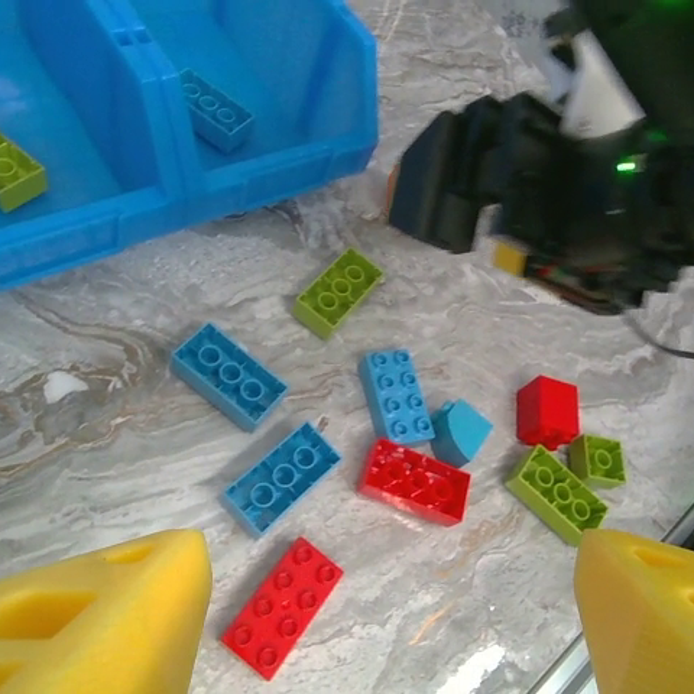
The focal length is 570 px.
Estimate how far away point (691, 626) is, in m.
0.061
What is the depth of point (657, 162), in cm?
19.6
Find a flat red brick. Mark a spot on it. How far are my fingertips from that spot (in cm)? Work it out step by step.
Where the fingertips would meet: at (392, 561), depth ≈ 9.3 cm
Flat red brick: at (281, 605), depth ≈ 28.9 cm
Forward = object depth − fingertip depth = 28.9 − 9.3 = 19.6 cm
Right of the fingertips ≈ -5.4 cm
Down from the fingertips ≈ 9.7 cm
Total distance = √(forward² + right² + down²) = √(19.6² + (-5.4)² + 9.7²) = 22.5 cm
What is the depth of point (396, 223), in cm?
26.7
